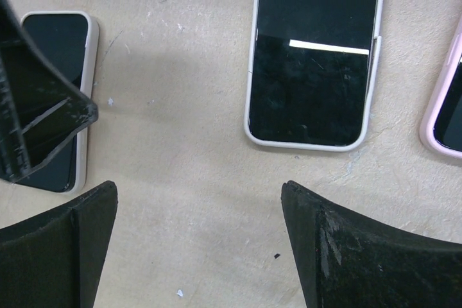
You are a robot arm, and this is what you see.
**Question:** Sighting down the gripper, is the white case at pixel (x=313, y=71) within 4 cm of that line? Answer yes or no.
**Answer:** No

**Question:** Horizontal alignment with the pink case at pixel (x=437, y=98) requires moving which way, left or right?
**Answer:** Right

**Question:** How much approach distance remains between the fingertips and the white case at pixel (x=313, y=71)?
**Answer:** 7.0 cm

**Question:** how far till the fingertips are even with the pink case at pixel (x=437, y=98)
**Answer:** 4.4 cm

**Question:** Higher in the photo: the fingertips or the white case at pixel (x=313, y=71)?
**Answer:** The white case at pixel (x=313, y=71)

